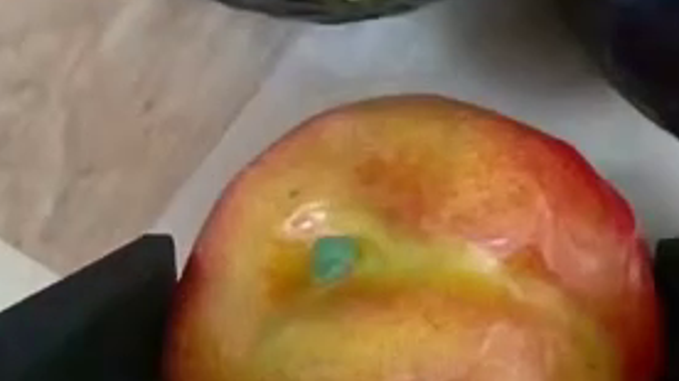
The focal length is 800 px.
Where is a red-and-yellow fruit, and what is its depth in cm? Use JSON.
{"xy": [402, 328], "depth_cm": 8.0}
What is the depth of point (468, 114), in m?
0.096
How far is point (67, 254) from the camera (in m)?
0.121
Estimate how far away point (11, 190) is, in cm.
11.8
